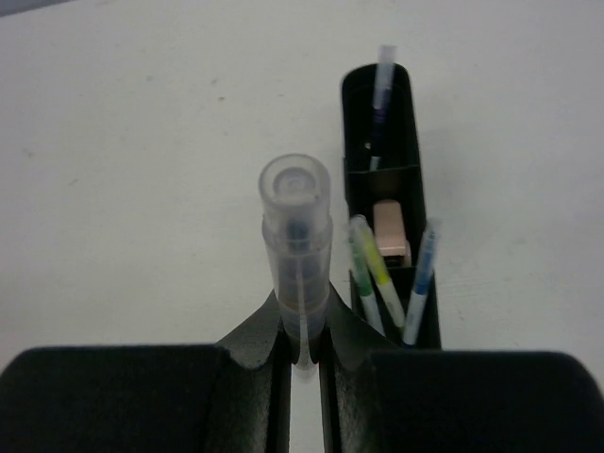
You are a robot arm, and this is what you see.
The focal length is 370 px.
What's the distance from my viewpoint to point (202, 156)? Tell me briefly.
Close to 40.8 centimetres.

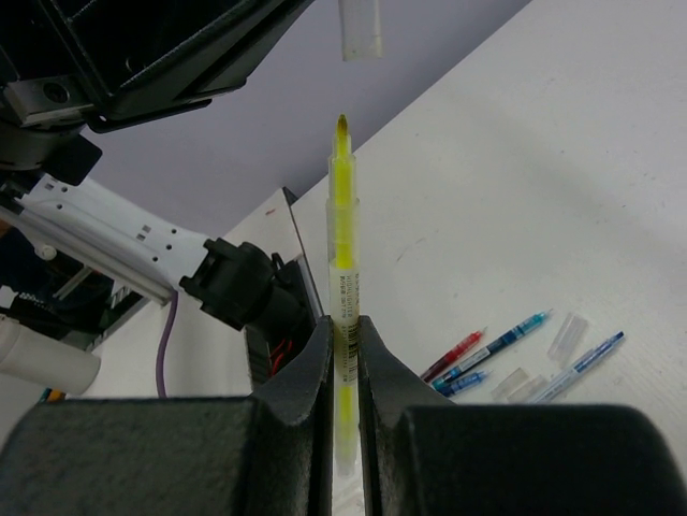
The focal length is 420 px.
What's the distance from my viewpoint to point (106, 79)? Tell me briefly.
Close to 11.5 centimetres.

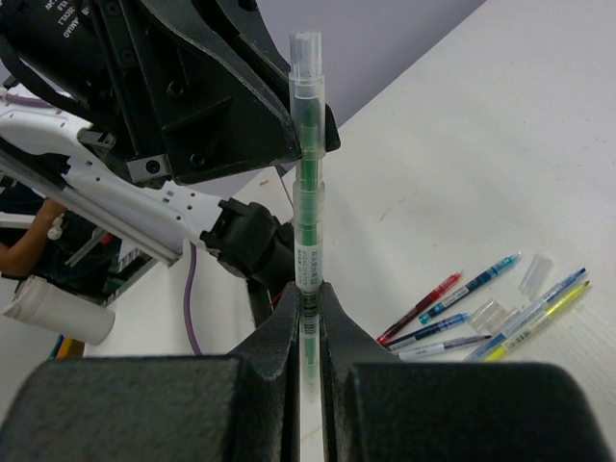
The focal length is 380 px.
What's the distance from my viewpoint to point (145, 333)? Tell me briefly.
Close to 72.7 centimetres.

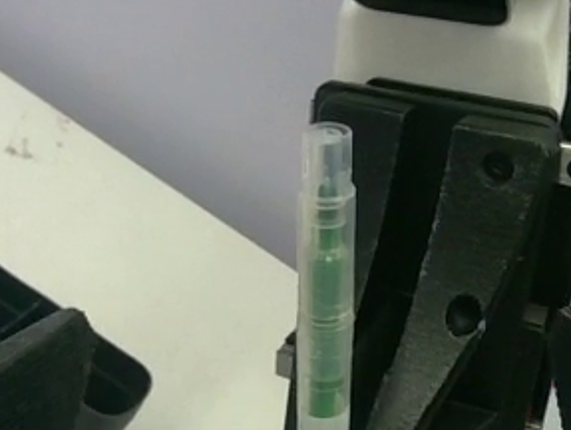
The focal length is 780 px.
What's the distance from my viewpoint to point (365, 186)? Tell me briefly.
Close to 17.9 centimetres.

